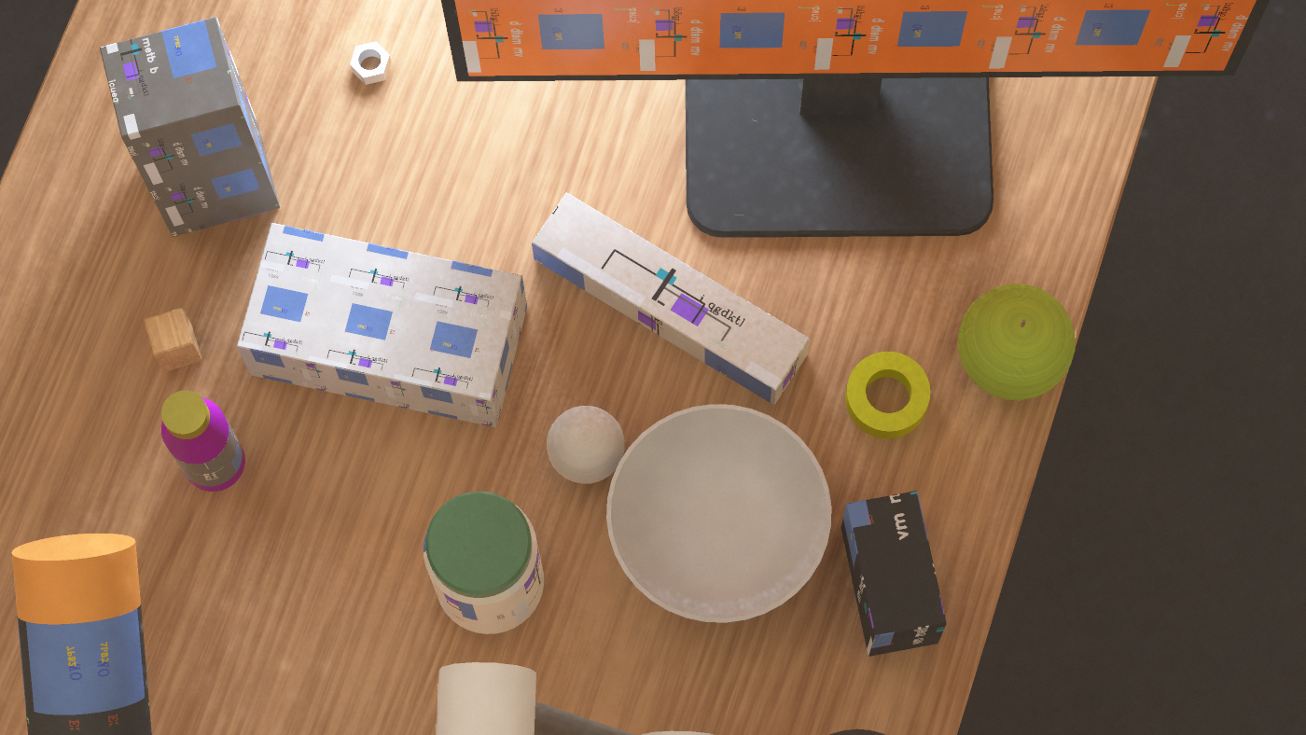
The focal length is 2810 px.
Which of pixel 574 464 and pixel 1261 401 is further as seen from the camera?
pixel 1261 401

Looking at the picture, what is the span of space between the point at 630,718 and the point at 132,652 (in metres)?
0.354

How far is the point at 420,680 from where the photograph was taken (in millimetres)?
1923

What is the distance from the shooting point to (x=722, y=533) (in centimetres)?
194.7

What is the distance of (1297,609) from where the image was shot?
278.5 cm

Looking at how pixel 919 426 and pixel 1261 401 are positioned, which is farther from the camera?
pixel 1261 401

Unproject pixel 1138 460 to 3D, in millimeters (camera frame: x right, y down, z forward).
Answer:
(489, 93, 2831)

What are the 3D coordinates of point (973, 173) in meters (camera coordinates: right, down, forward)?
(0.230, -0.139, 2.016)

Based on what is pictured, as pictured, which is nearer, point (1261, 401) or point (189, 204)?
point (189, 204)

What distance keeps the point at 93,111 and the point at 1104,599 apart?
1206 millimetres

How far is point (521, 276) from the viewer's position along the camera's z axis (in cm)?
193.7

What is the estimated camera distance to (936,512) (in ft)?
6.410

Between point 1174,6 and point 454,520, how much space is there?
0.576 m

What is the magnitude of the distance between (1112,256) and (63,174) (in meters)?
1.245

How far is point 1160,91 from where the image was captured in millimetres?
2948

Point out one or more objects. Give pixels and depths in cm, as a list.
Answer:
- ball [585,444]: 191.6 cm
- bottle [201,441]: 186.9 cm

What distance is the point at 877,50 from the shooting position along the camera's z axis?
6.220 ft

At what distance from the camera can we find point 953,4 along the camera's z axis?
71.82 inches
